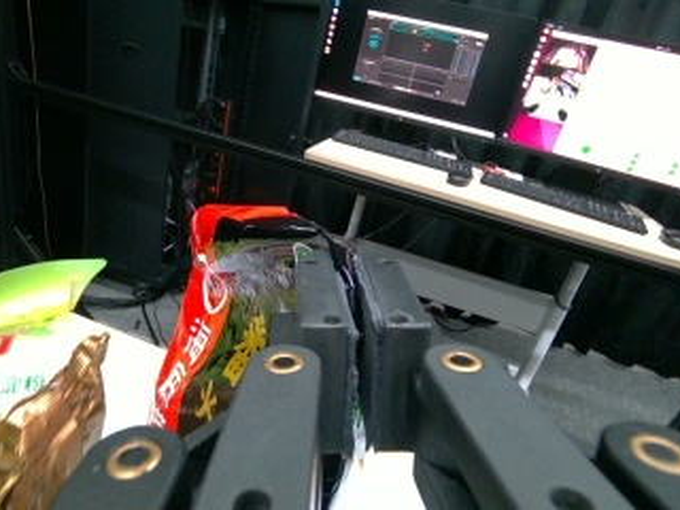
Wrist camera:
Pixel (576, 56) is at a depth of 1.40 m.
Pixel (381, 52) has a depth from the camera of 1.49 m.
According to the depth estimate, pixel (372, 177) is 1.11 m from the camera.
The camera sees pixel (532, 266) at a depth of 2.00 m.
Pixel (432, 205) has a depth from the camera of 1.06 m.
